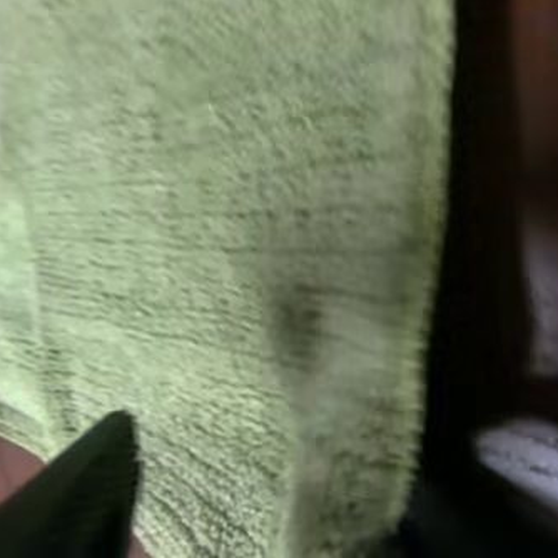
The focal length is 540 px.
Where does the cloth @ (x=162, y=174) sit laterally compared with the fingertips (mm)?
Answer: Left: 19 millimeters.
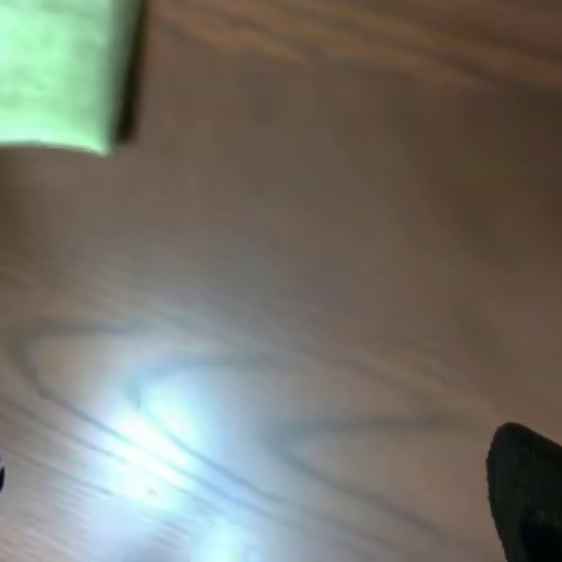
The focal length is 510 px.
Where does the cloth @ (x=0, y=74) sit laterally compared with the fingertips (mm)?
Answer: Left: 144 millimeters.
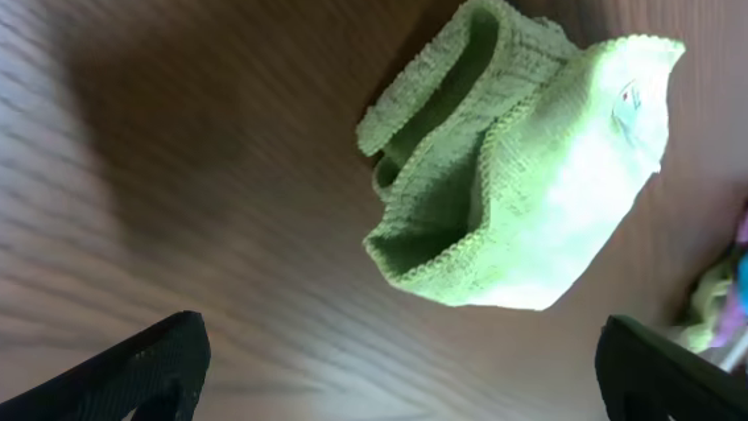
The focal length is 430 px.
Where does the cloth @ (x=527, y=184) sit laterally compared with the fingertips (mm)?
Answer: Right: 42 millimeters.
